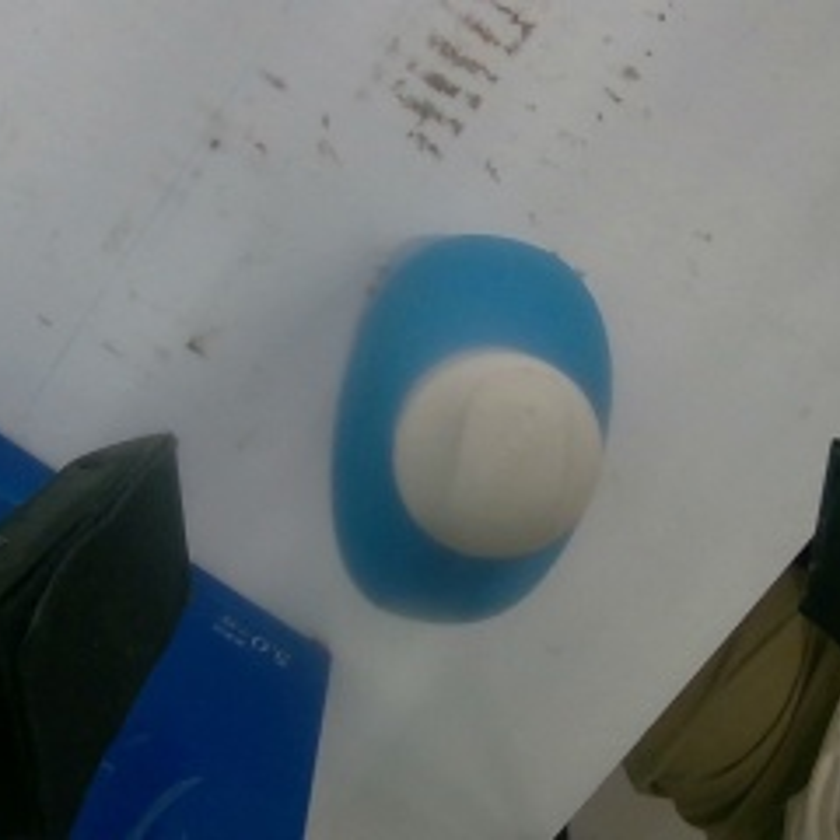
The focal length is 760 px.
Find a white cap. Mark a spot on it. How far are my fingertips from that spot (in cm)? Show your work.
Where the fingertips would meet: at (485, 471), depth ≈ 11.4 cm
White cap: at (498, 446), depth ≈ 11.0 cm
Ahead = object depth − fingertip depth = 11.0 − 11.4 = -0.4 cm
Right of the fingertips ≈ 0.2 cm
Down from the fingertips ≈ -0.4 cm
Distance = √(ahead² + right² + down²) = √((-0.4)² + 0.2² + (-0.4)²) = 0.6 cm
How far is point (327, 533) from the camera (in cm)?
31.4
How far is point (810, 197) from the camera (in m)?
0.30
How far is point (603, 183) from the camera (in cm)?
29.3
